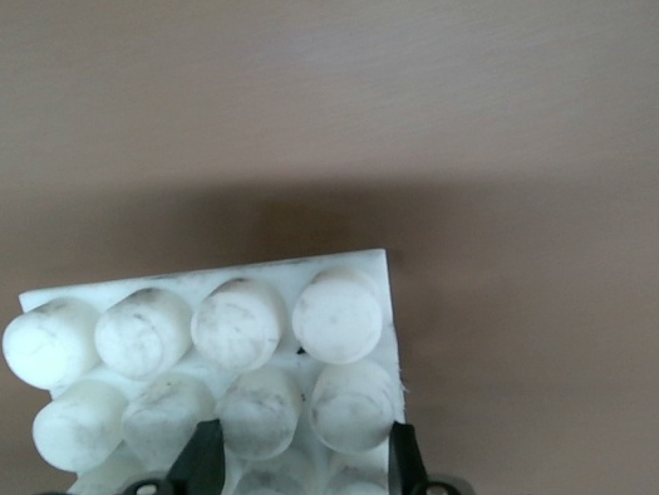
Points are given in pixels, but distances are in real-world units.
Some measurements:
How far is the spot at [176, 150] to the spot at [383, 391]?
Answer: ~9.8 cm
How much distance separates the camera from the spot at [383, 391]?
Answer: ~13.7 cm
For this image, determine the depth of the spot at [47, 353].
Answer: ~14.5 cm
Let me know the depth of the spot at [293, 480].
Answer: ~14.3 cm
